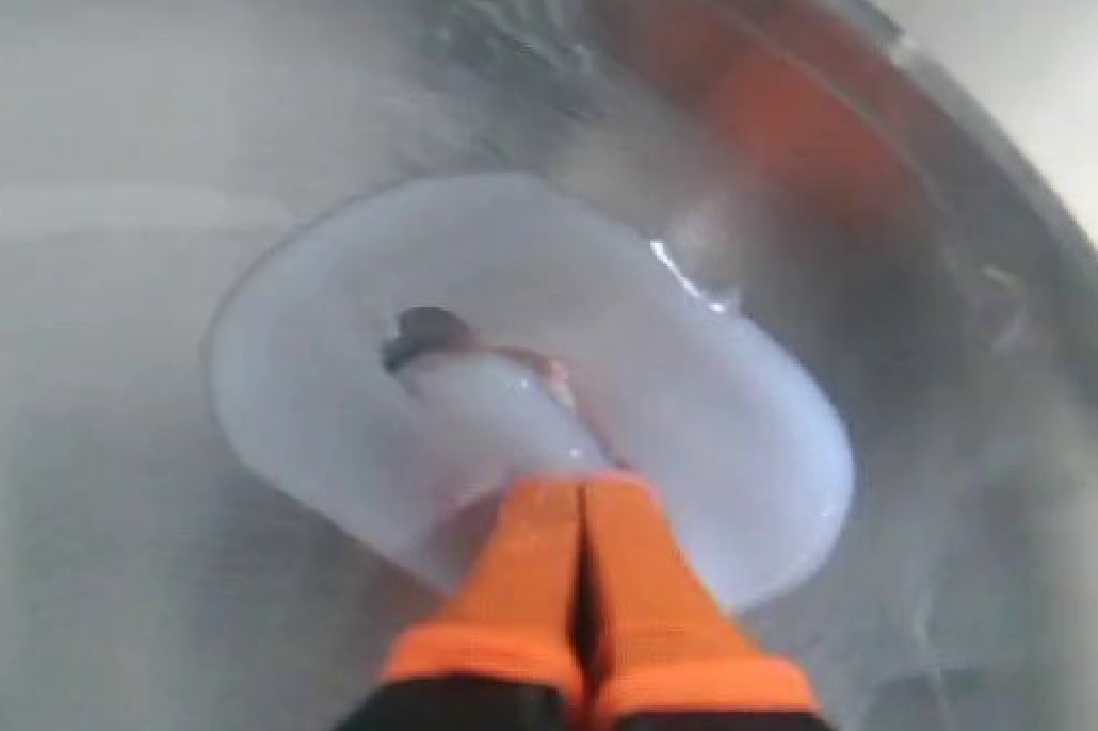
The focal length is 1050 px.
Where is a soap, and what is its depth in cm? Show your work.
Location: (316, 361)
Edges: (281, 245), (796, 584)
Size in pixels = √((796 - 281)² + (584 - 245)²) = 617 px
True size ≈ 7.1 cm
Depth = focal length · true size / size in pixels = 1050 · 7.1 / 617 = 12.1 cm
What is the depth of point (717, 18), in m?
0.110
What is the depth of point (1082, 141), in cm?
12.0
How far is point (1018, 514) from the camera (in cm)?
12.4
